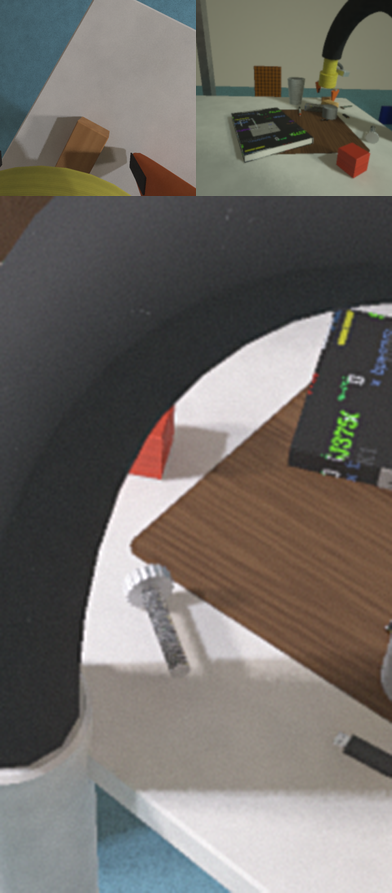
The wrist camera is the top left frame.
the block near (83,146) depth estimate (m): 0.106
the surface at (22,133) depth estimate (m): 0.130
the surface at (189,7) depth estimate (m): 0.892
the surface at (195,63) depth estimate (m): 0.114
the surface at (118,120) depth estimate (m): 0.121
